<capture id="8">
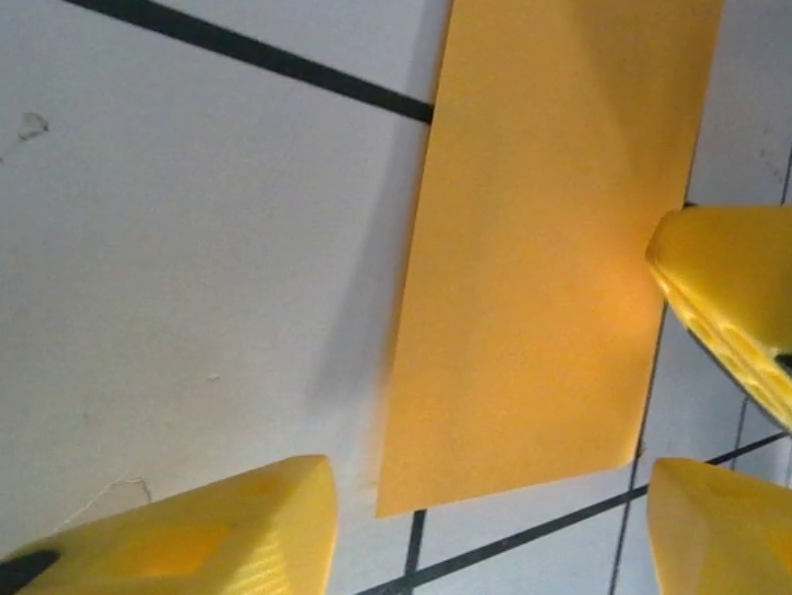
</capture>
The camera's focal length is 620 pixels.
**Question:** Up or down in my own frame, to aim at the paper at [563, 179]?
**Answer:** up

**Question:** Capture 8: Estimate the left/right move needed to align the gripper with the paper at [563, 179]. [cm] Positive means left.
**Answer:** -1.9

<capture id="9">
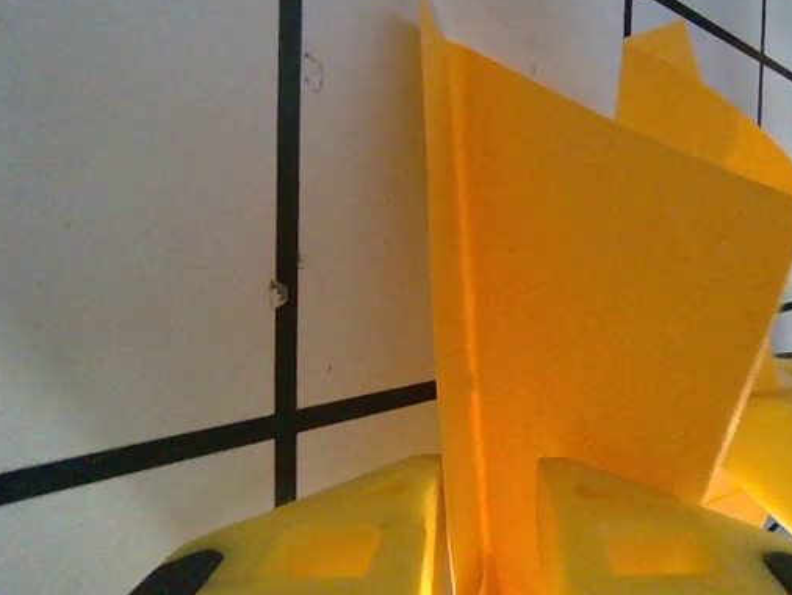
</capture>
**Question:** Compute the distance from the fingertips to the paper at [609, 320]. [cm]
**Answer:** 3.1

